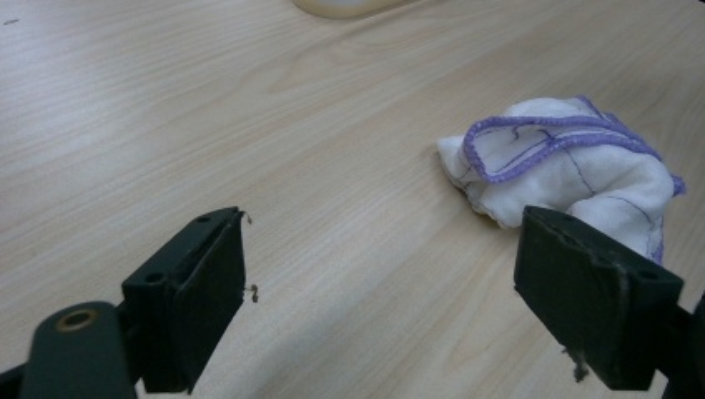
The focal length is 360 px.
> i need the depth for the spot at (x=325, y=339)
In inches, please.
5.5 inches
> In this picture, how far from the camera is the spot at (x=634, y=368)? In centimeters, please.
6.3 centimeters
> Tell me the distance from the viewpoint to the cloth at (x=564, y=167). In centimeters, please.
16.4 centimeters
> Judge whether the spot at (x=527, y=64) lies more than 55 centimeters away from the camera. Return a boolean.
false
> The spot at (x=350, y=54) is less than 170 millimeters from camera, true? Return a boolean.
false
